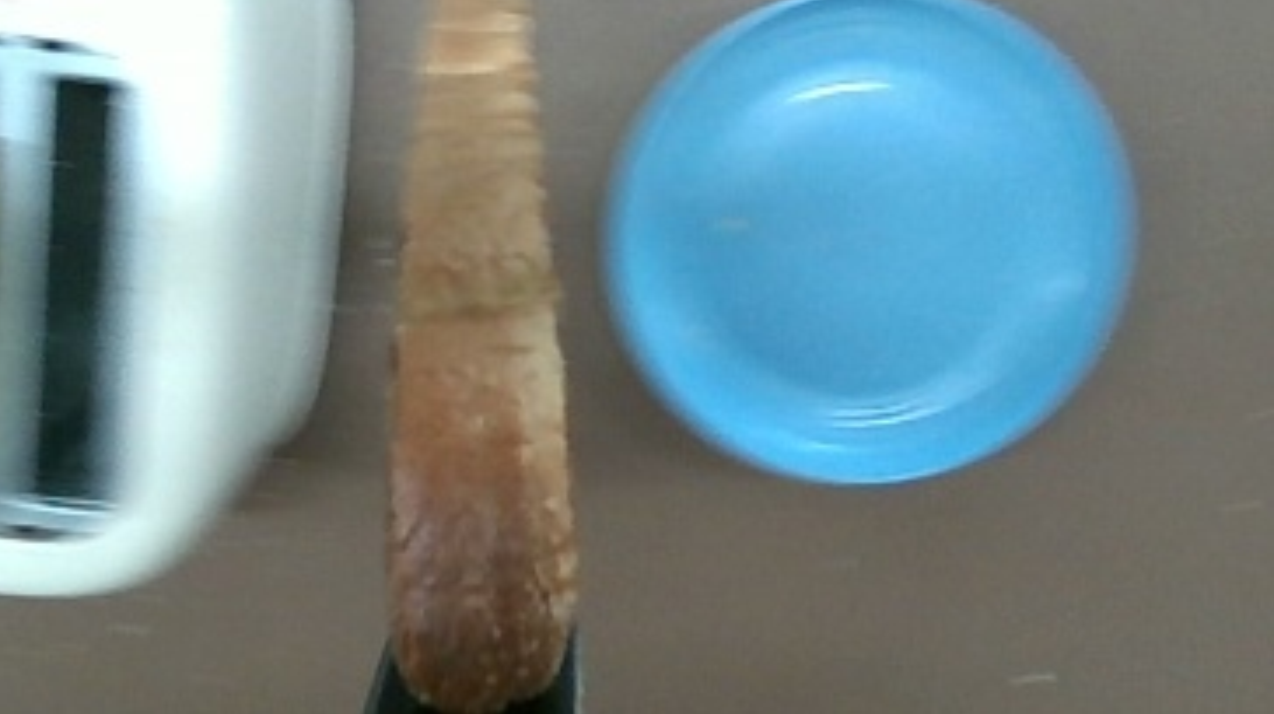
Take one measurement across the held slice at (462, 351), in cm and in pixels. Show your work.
Real span ≈ 1.7 cm
Edge pixels: (393, 351), (561, 351)
Apparent span = 561 − 393 = 168 px
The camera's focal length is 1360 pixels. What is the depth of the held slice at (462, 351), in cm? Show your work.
Distance = focal length × real span / apparent span = 1360 × 1.7 / 168 = 13.8 cm
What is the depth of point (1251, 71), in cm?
54.1
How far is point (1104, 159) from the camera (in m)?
0.520
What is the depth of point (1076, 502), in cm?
56.5
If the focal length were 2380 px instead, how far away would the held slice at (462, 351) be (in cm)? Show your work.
Distance = focal length × real span / apparent span = 2380 × 1.7 / 168 = 24.1 cm
